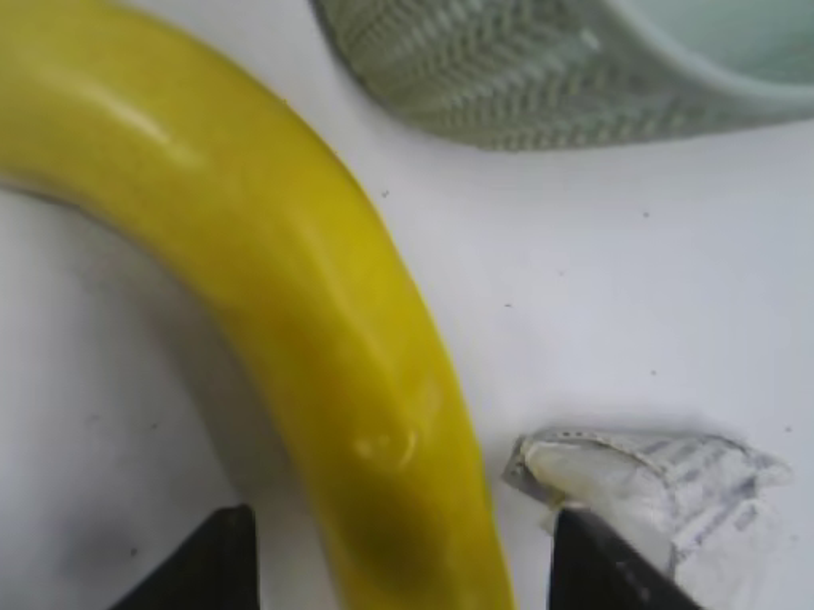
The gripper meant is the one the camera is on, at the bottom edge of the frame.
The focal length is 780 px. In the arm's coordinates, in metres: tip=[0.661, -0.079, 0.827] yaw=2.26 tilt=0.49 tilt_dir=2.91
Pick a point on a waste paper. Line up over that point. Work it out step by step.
Waste paper: at (659, 481)
Going straight down, the gripper lands at: (361, 549)
Offset right in the image ≈ 0.057 m
Offset up in the image ≈ 0.008 m
Image right, in the arm's axes = (cos(yaw), sin(yaw)) = (cos(2.26), sin(2.26)) = (-0.636, 0.772)
Image up, in the arm's axes = (-sin(yaw), cos(yaw)) = (-0.772, -0.636)
Move = offset right · image right + offset up · image up = 0.057 · (-0.636, 0.772) + 0.008 · (-0.772, -0.636) = (-0.042, 0.039) m
Target = tip + move = (0.661, -0.079) + (-0.042, 0.039) = (0.619, -0.040) m
Length of the move = √((-0.042)² + 0.039²) = 0.057 m
Lined up before the move (within 0.02 m)? 0.057 ≥ 0.02, so no
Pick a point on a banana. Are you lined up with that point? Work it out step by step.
Banana: at (355, 415)
Going straight down, the gripper lands at: (361, 549)
Offset right in the image ≈ -0.002 m
Offset up in the image ≈ 0.024 m
Image right, in the arm's axes = (cos(yaw), sin(yaw)) = (cos(2.26), sin(2.26)) = (-0.636, 0.772)
Image up, in the arm's axes = (-sin(yaw), cos(yaw)) = (-0.772, -0.636)
Move = offset right · image right + offset up · image up = -0.002 · (-0.636, 0.772) + 0.024 · (-0.772, -0.636) = (-0.017, -0.017) m
Target = tip + move = (0.661, -0.079) + (-0.017, -0.017) = (0.644, -0.096) m
Length of the move = √((-0.017)² + (-0.017)²) = 0.024 m
Lined up (within 0.02 m)? 0.024 ≥ 0.02, so no
